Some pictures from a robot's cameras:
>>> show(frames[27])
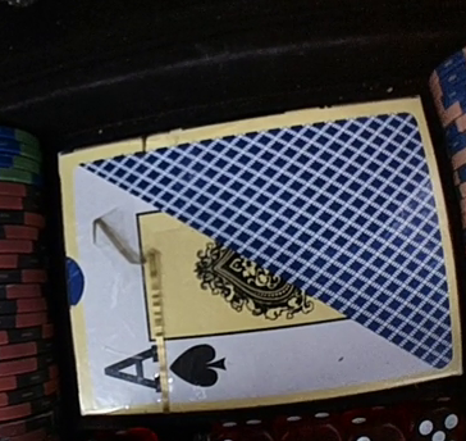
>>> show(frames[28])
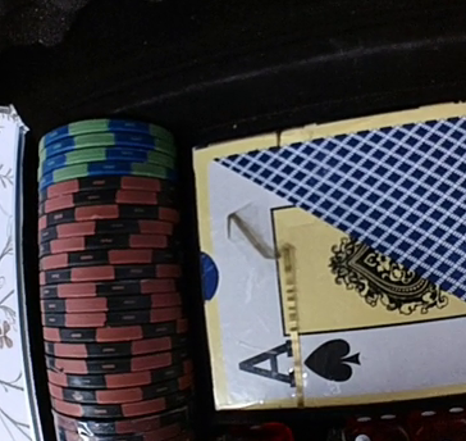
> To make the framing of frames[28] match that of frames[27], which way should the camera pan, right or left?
right
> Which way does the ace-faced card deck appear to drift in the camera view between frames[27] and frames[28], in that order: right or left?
right
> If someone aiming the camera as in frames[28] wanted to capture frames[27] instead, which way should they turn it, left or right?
right
